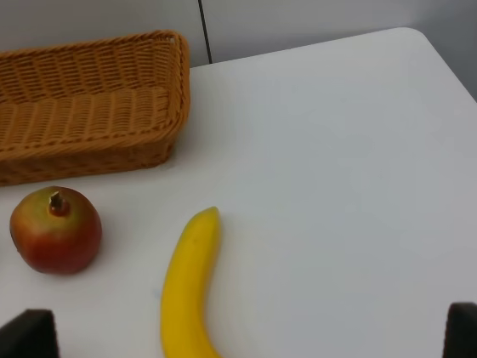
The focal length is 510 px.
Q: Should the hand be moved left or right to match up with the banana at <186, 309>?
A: left
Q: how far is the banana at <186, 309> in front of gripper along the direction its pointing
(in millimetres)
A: 233
